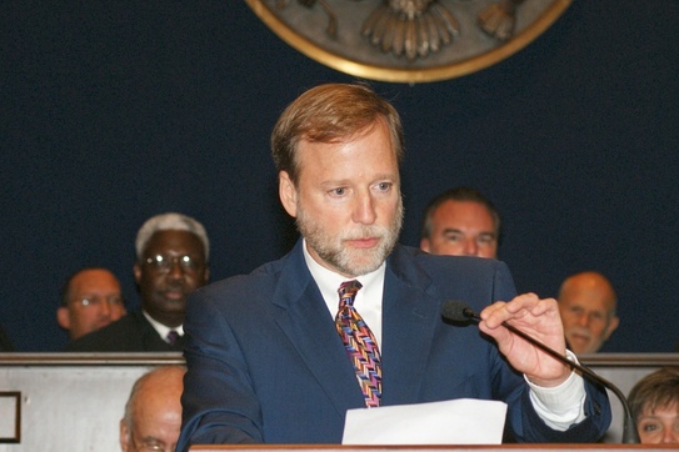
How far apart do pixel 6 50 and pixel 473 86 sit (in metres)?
2.75

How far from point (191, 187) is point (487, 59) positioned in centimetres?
189

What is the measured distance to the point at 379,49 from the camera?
50.2 feet

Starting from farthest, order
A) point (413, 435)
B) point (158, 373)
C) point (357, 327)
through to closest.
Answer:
point (158, 373) → point (357, 327) → point (413, 435)

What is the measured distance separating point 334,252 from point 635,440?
30.6 inches

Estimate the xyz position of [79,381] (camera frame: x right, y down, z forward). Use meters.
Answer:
(-1.04, 0.63, 10.55)

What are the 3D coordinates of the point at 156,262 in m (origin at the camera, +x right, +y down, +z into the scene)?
(-0.91, 0.18, 13.14)

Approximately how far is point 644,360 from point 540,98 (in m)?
5.32

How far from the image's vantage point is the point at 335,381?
5.11 m

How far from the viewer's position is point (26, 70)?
50.5 ft

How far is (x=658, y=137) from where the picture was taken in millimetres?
15488

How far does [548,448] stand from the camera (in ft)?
12.6

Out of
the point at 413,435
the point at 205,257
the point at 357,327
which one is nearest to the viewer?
the point at 413,435

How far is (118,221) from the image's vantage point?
1540 cm

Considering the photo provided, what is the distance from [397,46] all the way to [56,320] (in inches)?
101

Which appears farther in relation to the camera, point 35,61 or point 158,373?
point 35,61

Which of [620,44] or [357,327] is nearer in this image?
[357,327]

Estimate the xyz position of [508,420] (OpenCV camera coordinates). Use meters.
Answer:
(0.34, 0.39, 5.25)

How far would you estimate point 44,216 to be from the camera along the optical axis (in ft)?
50.5

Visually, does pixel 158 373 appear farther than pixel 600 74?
No

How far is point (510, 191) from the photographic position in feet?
51.0

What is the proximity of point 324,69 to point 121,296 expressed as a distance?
1.95 m

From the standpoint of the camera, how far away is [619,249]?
15.5m
